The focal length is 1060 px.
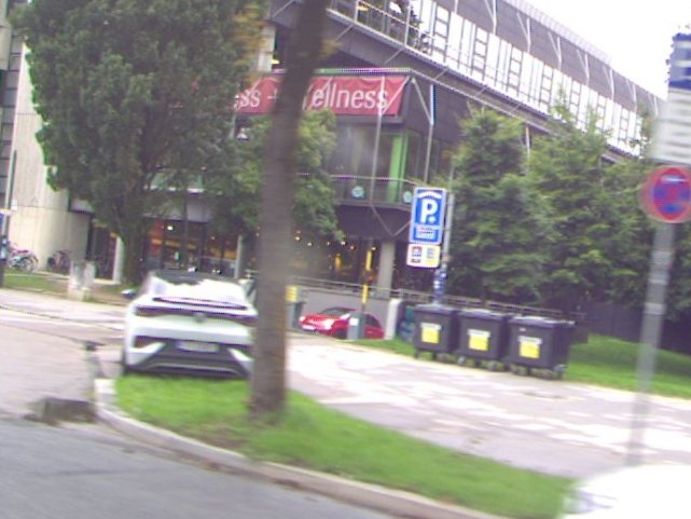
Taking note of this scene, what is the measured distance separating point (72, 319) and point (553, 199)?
13339 millimetres

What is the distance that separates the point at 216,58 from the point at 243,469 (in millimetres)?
29032

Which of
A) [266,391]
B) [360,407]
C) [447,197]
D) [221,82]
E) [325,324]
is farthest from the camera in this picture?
[221,82]

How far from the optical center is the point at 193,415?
11.0 meters

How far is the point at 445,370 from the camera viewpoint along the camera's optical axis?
23.1m

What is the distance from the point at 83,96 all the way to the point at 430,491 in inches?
1150

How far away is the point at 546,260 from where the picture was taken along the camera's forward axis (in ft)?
113

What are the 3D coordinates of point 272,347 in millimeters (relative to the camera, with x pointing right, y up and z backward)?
(-688, -842, -10627)

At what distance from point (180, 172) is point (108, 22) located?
525 cm

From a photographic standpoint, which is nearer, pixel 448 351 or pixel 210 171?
pixel 448 351

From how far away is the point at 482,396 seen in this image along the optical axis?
58.8 ft

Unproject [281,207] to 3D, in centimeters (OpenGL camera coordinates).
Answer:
(-58, 48, -1063)

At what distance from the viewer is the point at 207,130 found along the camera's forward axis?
37.3 meters

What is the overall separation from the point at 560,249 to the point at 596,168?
300 cm

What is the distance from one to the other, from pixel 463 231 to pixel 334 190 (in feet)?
37.8

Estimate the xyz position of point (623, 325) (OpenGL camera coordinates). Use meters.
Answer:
(14.34, -3.25, -53.42)

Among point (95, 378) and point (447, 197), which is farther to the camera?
point (447, 197)

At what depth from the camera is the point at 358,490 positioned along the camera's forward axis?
8.59 metres

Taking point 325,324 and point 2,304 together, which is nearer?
point 2,304

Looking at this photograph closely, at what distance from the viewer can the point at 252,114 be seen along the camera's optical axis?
156ft

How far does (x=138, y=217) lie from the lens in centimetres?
3884

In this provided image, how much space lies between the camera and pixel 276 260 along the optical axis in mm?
10617

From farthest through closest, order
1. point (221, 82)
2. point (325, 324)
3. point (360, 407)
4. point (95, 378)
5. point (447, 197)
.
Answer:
point (221, 82)
point (325, 324)
point (447, 197)
point (95, 378)
point (360, 407)
